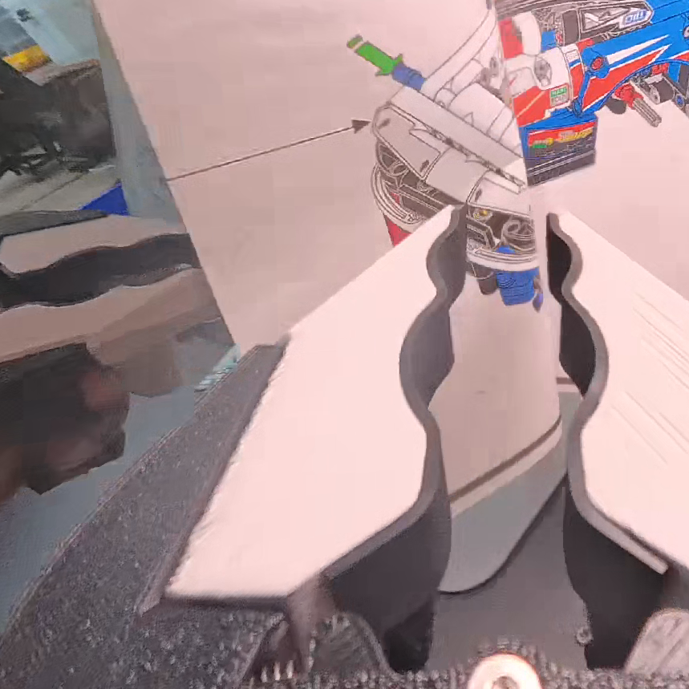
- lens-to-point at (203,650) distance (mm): 67
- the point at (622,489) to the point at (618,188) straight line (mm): 137
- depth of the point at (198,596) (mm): 71
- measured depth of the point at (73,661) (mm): 69
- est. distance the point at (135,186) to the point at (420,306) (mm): 376
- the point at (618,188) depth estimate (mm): 179
